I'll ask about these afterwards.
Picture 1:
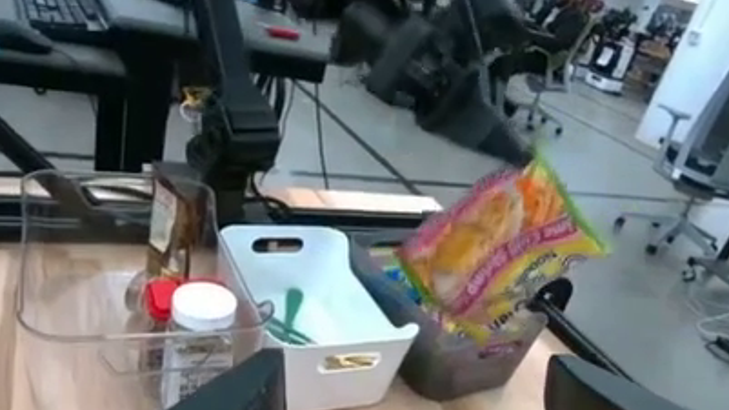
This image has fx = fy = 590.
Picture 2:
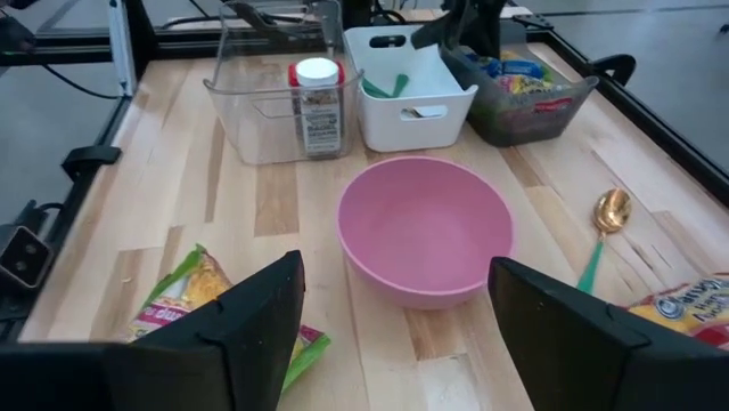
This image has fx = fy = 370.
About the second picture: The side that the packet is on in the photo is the right.
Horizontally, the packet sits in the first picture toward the right.
